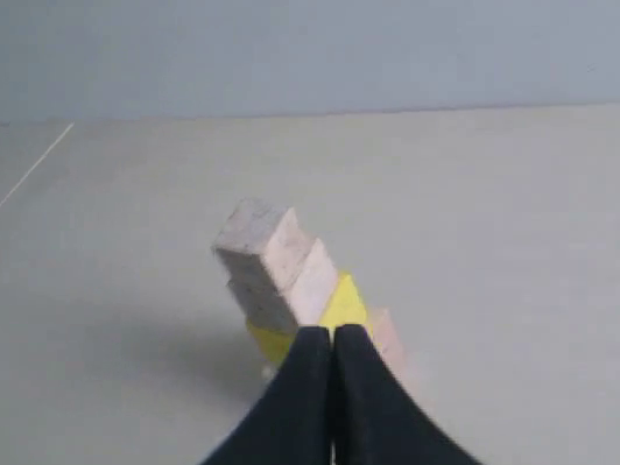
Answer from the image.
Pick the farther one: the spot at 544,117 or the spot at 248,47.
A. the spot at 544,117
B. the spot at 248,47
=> B
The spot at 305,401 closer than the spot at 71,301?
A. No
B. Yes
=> B
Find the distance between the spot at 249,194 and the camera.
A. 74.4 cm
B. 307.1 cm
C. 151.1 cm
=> A
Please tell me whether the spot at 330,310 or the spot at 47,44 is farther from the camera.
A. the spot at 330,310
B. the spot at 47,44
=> B
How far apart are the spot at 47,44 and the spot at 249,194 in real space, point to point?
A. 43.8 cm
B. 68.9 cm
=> A
